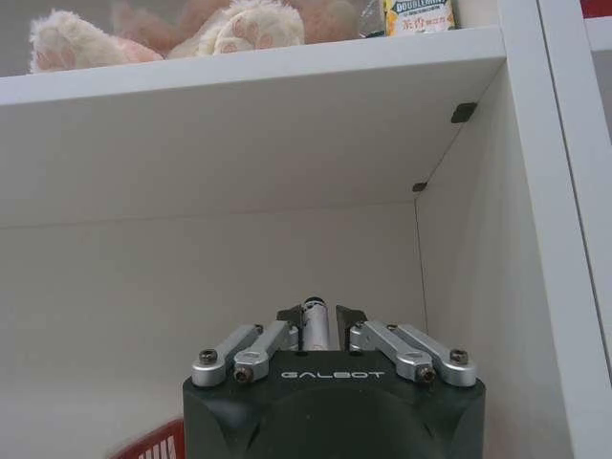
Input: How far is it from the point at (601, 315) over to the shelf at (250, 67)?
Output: roughly 0.193 meters
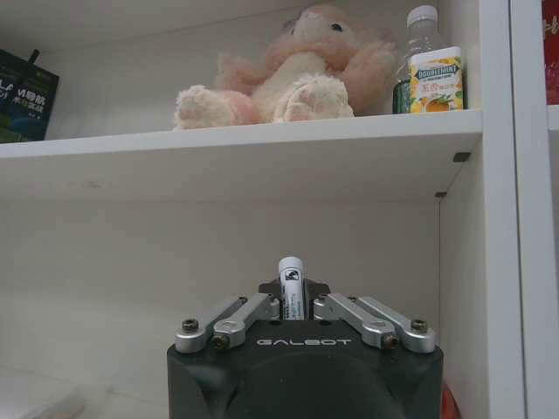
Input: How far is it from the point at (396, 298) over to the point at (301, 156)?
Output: roughly 0.256 meters
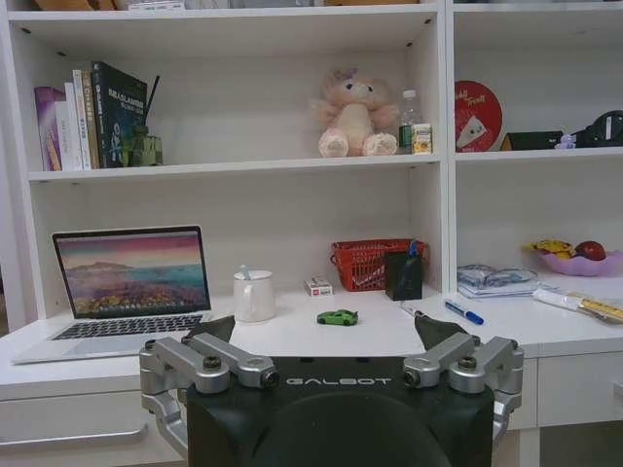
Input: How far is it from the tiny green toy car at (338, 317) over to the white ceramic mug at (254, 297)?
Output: roughly 0.180 meters
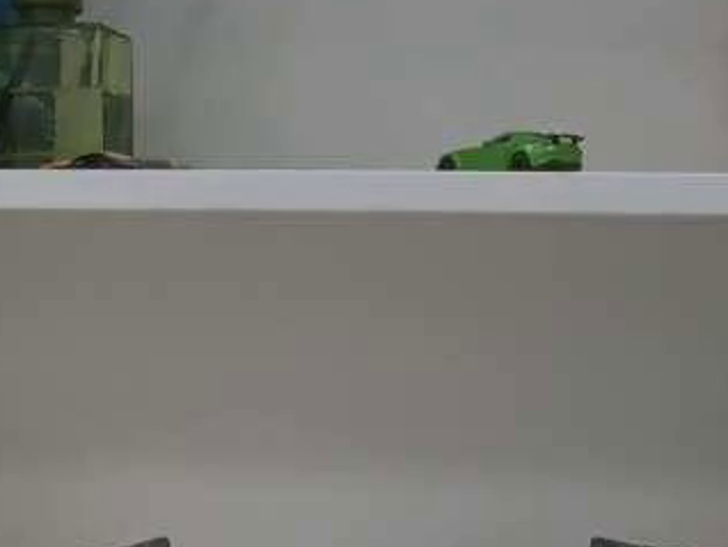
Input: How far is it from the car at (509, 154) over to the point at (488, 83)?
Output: roughly 0.187 meters
